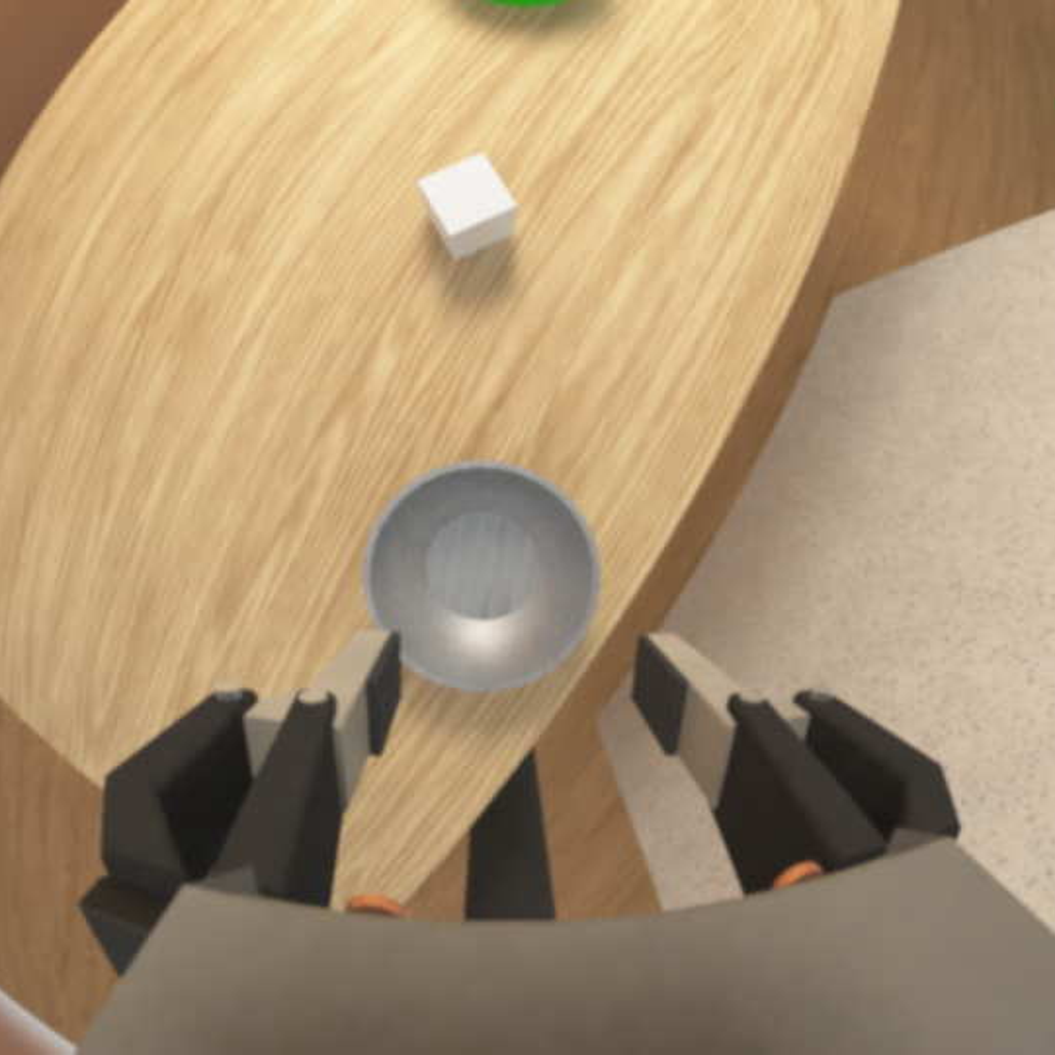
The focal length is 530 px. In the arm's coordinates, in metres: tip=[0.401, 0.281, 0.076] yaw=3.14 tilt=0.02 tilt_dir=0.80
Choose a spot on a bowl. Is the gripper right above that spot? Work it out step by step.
Bowl: pixel (481, 575)
Going straight down, the gripper lands at: (505, 562)
Offset right in the image ≈ -0.012 m
Offset up in the image ≈ -0.006 m
Image right, in the arm's axes = (cos(yaw), sin(yaw)) = (cos(3.14), sin(3.14)) = (-1.000, 0.002)
Image up, in the arm's axes = (-sin(yaw), cos(yaw)) = (-0.002, -1.000)
Move = offset right × image right + offset up × image up = -0.012 × (-1.000, 0.002) + (-0.006) × (-0.002, -1.000) = (0.012, 0.006) m
New position = tip + move = (0.401, 0.281) + (0.012, 0.006) = (0.413, 0.287) m
Distance to move = √(0.012² + 0.006²) = 0.013 m
Lined up (within 0.02 m)? 0.013 < 0.02, so yes
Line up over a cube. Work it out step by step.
Cube: pixel (469, 206)
Going straight down, the gripper lands at: (505, 562)
Offset right in the image ≈ -0.019 m
Offset up in the image ≈ 0.159 m
Image right, in the arm's axes = (cos(yaw), sin(yaw)) = (cos(3.14), sin(3.14)) = (-1.000, 0.002)
Image up, in the arm's axes = (-sin(yaw), cos(yaw)) = (-0.002, -1.000)
Move = offset right × image right + offset up × image up = -0.019 × (-1.000, 0.002) + 0.159 × (-0.002, -1.000) = (0.019, -0.159) m
New position = tip + move = (0.401, 0.281) + (0.019, -0.159) = (0.420, 0.122) m
Distance to move = √(0.019² + (-0.159)²) = 0.160 m
Lined up to begin with (within 0.02 m)? 0.160 ≥ 0.02, so no
